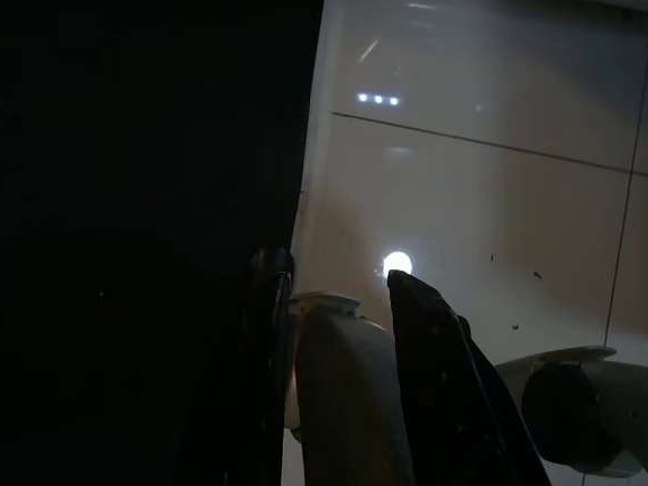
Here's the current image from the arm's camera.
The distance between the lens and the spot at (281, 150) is 68.3 cm.
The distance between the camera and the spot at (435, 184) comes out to 74.5 cm.
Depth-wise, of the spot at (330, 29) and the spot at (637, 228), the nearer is the spot at (330, 29).
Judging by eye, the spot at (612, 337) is 83.2 cm from the camera.
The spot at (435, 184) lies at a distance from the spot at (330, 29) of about 29.3 cm.
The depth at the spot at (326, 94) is 70.2 cm.
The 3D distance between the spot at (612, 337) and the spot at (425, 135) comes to 51.0 cm.
